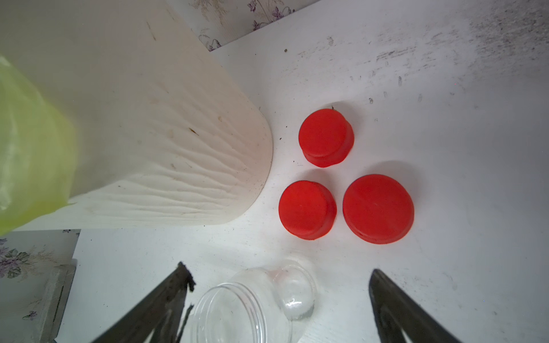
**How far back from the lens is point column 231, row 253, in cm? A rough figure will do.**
Somewhere near 30 cm.

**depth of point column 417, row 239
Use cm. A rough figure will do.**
Depth: 20 cm.

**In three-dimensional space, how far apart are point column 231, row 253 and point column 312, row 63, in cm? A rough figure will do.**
Around 32 cm.

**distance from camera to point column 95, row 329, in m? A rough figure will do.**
0.42 m.

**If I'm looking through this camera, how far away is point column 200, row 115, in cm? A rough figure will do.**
Estimated at 18 cm.

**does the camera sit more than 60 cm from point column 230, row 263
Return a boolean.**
False

